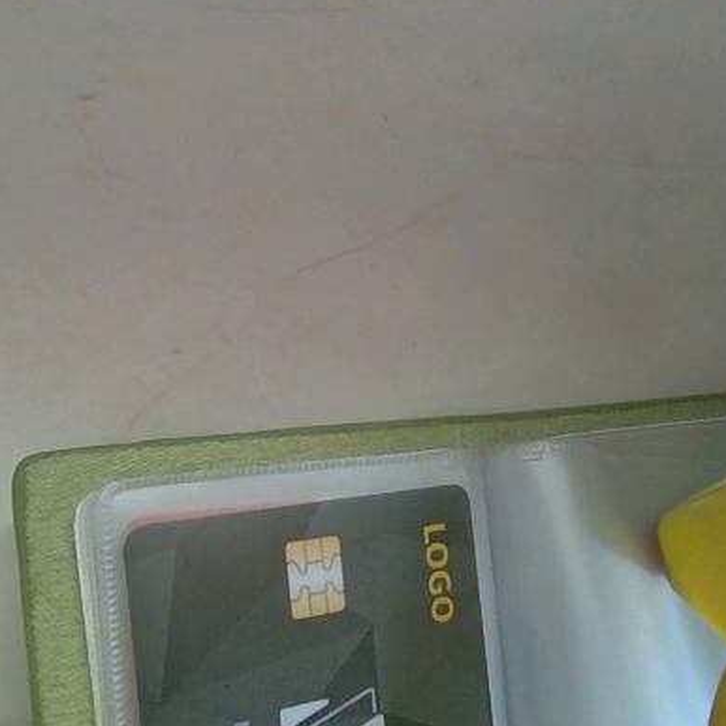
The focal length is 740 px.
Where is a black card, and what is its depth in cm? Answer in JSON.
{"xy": [309, 640], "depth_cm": 10.7}
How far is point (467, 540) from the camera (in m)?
0.118
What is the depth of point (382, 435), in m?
0.120
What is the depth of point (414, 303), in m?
0.134
